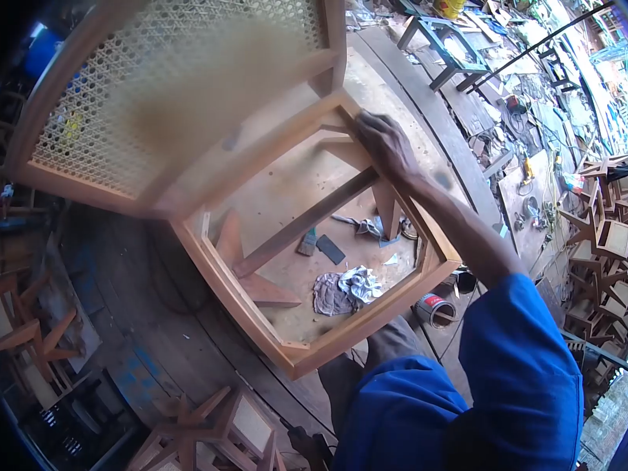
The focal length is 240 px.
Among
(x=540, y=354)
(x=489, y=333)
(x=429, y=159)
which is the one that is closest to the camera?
(x=540, y=354)

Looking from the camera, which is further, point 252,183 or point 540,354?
point 252,183

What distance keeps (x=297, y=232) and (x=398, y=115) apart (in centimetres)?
72.7

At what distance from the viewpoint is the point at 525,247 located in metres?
1.485

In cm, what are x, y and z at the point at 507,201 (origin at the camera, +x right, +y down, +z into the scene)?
(152.9, -28.4, 144.6)

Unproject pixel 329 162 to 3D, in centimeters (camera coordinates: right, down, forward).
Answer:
(5.6, -28.8, 92.1)

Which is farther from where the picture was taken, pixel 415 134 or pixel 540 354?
pixel 415 134

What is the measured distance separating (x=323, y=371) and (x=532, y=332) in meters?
0.828

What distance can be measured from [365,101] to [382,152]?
66.6 centimetres

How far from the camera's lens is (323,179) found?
928 millimetres

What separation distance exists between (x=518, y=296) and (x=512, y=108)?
2.343 m

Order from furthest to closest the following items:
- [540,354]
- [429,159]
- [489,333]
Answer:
[429,159] → [489,333] → [540,354]

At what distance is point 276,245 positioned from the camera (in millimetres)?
578

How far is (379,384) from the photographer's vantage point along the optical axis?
0.443 meters

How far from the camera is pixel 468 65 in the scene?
1.024 metres

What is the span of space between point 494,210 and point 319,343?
5.021 feet

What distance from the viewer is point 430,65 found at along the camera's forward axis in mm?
1408

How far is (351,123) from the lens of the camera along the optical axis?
1.507 ft

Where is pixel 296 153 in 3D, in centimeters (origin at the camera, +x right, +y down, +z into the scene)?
(-7.4, -32.8, 92.6)

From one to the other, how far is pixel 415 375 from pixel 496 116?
2.180m

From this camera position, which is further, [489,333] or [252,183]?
[252,183]

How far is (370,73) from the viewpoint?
0.887 m

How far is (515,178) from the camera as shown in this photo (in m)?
1.470
